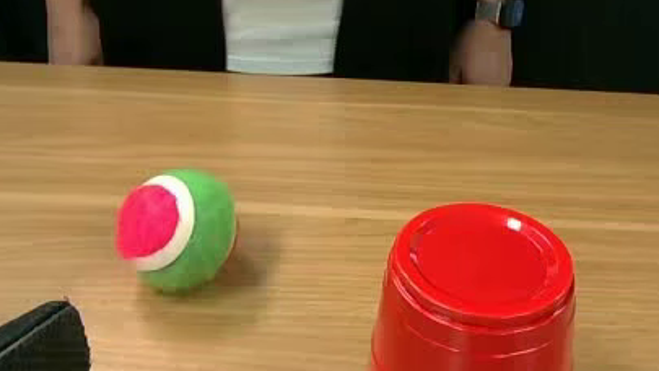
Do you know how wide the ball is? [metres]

0.061

